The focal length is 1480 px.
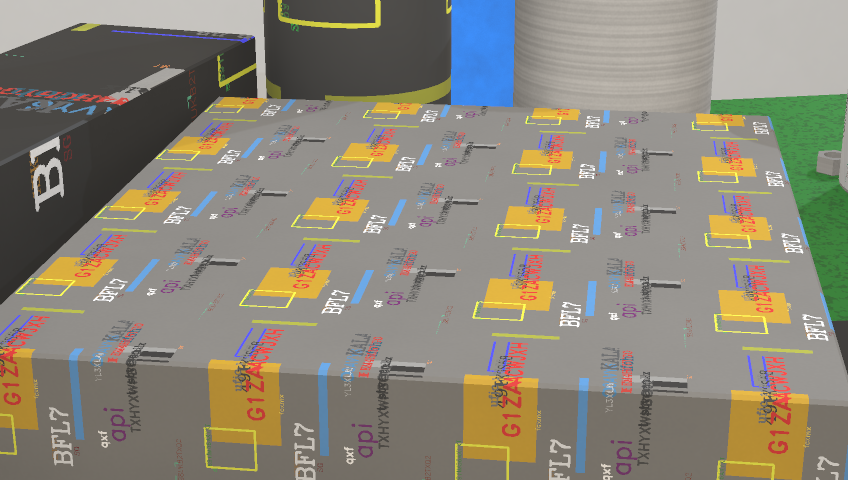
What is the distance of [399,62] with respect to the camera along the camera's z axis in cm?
50.5

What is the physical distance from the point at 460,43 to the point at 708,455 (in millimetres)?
1590

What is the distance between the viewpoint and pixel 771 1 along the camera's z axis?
3062mm

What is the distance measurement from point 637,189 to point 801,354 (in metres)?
0.110

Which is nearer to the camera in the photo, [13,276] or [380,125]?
[13,276]

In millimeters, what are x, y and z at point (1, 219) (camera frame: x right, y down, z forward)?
(-111, -5, 387)

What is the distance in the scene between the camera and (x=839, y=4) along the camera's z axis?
10.165 feet

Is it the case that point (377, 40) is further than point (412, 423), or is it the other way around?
point (377, 40)

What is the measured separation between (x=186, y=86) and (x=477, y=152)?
105 mm

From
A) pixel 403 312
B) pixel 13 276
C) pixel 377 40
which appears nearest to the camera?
pixel 403 312

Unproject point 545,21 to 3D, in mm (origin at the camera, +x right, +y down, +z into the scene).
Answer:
(43, -78, 528)

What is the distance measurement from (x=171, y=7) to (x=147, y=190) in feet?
8.070

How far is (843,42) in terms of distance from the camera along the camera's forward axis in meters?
3.130

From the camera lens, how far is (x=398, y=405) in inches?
11.72

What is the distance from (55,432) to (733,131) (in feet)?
0.790

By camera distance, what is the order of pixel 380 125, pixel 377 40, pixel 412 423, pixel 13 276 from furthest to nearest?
pixel 377 40 → pixel 380 125 → pixel 13 276 → pixel 412 423

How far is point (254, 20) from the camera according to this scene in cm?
283.8

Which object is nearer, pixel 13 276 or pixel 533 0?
pixel 13 276

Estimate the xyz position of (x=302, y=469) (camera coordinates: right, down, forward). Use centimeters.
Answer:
(-2.5, 4.7, 30.6)

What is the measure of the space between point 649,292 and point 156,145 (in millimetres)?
192

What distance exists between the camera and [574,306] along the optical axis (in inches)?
12.95

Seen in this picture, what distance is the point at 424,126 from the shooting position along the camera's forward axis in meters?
0.466

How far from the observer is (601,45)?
520 mm
